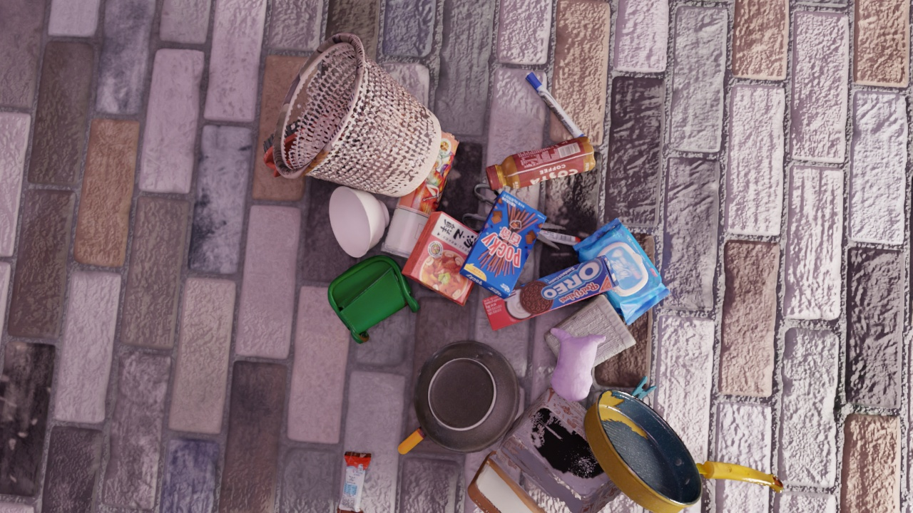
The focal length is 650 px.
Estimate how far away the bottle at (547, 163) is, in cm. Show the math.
Opposite edges: (487, 178), (594, 151)
Real size ≈ 18.1 cm
Size in the image = √((594 − 487)² + (178 − 151)²) = 110 px
Distance from the camera = focal length × real size / size in the image = 650 × 18.1 / 110 = 107.0 cm
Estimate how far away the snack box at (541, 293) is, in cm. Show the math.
Opposite edges: (486, 314), (610, 270)
Real size ≈ 20.8 cm
Size in the image = √((610 − 486)² + (314 − 270)²) = 132 px
Distance from the camera = focal length × real size / size in the image = 650 × 20.8 / 132 = 102.4 cm
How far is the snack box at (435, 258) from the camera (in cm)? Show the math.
Opposite edges: (465, 225), (432, 290)
Real size ≈ 11.7 cm
Size in the image = √((465 − 432)² + (290 − 225)²) = 73 px
Distance from the camera = focal length × real size / size in the image = 650 × 11.7 / 73 = 104.2 cm
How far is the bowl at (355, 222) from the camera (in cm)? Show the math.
Opposite edges: (356, 189), (356, 257)
Real size ≈ 11.3 cm
Size in the image = 257 − 189 = 68 px
Distance from the camera = focal length × real size / size in the image = 650 × 11.3 / 68 = 108.0 cm
